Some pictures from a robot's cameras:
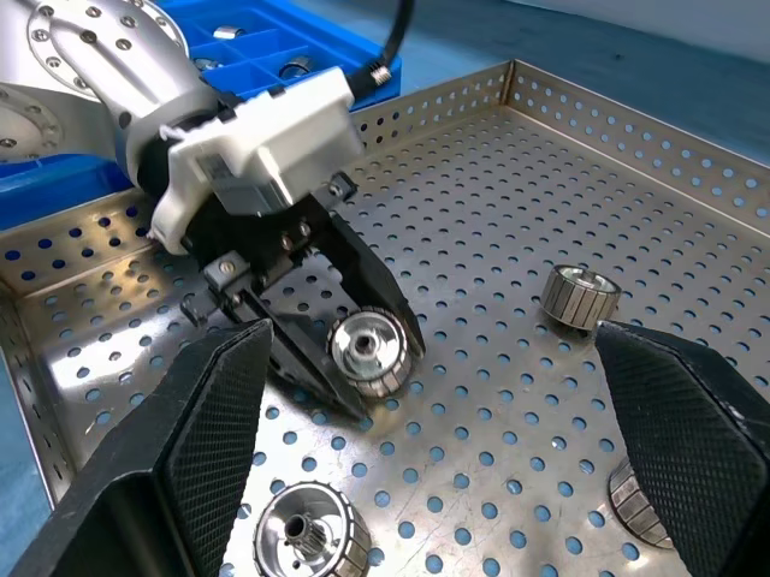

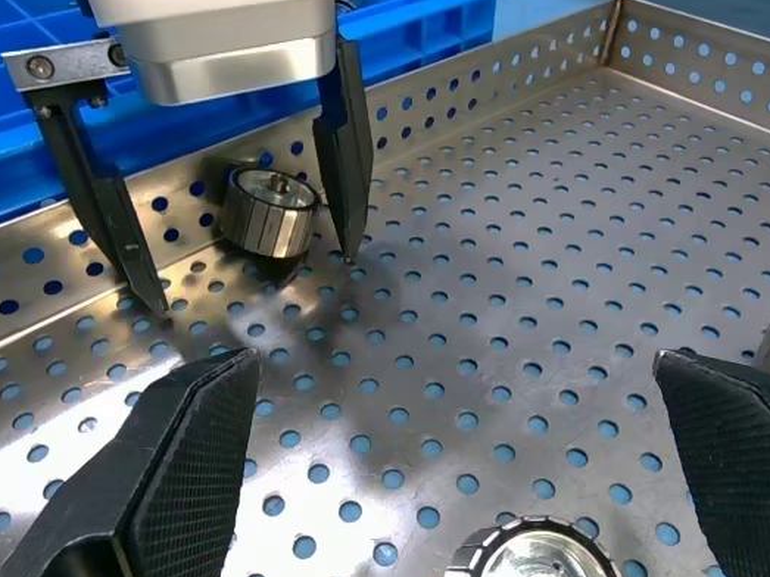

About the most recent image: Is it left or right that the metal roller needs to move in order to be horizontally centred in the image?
Right
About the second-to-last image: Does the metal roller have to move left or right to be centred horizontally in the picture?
Left
